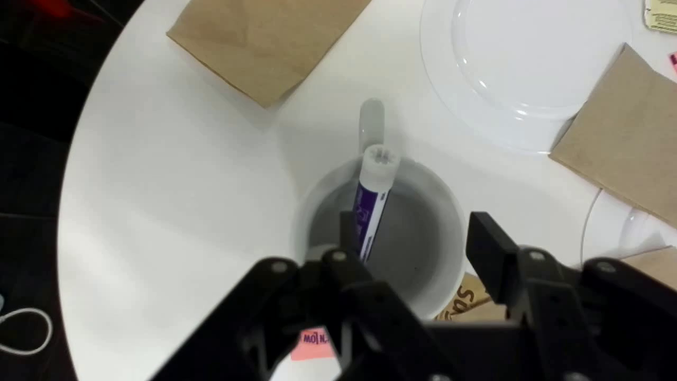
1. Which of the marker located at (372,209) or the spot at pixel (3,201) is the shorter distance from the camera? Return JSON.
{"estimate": "marker located at (372,209)"}
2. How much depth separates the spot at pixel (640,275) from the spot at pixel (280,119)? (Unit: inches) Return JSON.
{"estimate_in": 7.6}
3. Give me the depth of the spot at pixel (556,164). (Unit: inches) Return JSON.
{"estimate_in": 12.3}
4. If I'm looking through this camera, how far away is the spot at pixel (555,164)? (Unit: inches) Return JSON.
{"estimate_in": 12.3}
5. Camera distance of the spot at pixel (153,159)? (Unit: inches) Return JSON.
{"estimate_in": 11.8}
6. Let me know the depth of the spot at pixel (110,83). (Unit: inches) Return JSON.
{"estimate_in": 12.0}
